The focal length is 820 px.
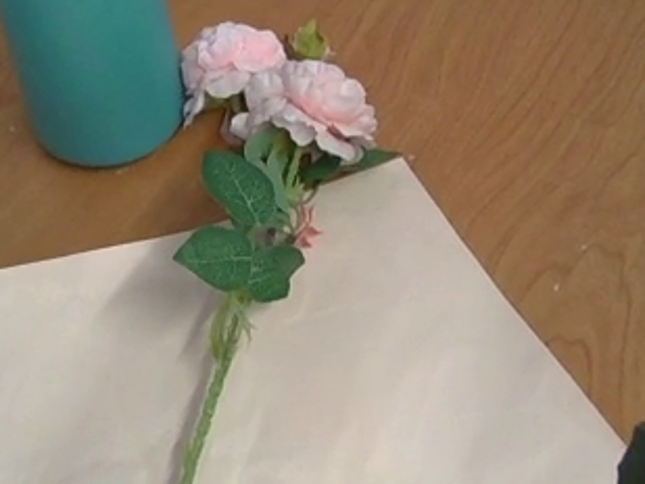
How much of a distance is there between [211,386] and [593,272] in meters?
0.204

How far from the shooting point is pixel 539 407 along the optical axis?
1.279ft

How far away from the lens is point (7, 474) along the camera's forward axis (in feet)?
1.186

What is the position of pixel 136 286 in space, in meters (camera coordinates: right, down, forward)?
(-0.098, 0.024, 0.424)

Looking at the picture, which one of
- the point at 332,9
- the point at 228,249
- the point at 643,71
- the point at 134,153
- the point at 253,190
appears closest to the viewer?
the point at 228,249

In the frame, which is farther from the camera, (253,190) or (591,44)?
(591,44)

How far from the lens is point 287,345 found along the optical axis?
408mm

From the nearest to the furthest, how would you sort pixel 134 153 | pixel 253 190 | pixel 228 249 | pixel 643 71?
1. pixel 228 249
2. pixel 253 190
3. pixel 134 153
4. pixel 643 71

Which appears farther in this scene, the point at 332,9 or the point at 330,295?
the point at 332,9

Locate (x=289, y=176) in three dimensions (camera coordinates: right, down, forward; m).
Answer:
(-0.018, -0.035, 0.436)

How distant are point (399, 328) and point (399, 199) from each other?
0.084m

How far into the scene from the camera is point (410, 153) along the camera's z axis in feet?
1.600

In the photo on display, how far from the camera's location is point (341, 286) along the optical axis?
1.409 feet

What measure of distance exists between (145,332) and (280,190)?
99 mm

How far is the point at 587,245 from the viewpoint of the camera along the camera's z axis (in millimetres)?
448

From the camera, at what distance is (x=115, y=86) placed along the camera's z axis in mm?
428

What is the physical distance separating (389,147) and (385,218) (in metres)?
0.055

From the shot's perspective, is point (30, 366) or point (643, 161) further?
point (643, 161)

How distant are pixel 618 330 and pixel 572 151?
119mm

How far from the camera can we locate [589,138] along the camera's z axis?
0.495 meters

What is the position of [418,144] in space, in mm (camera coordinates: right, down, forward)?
(56, -58, 491)

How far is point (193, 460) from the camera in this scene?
0.362 meters

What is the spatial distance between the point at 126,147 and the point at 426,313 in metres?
0.192
